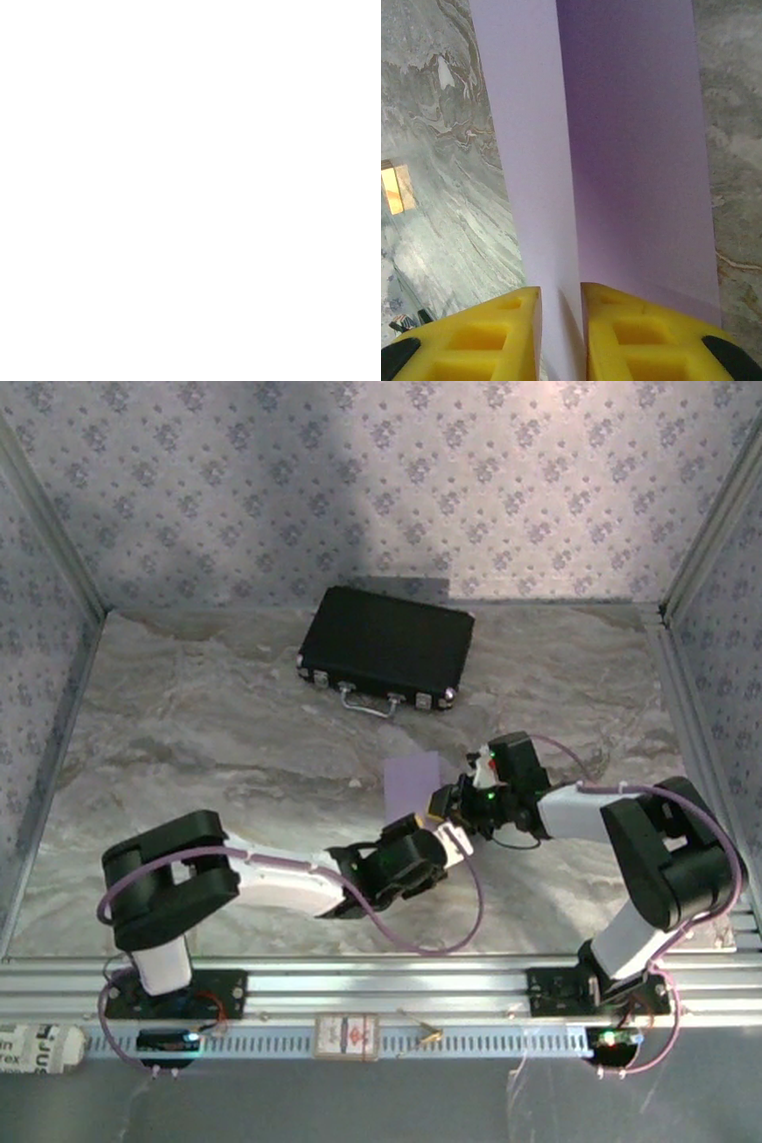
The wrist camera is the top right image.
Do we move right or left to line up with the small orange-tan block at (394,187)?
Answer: left
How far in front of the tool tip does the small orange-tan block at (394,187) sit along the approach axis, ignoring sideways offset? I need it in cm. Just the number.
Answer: 28.3
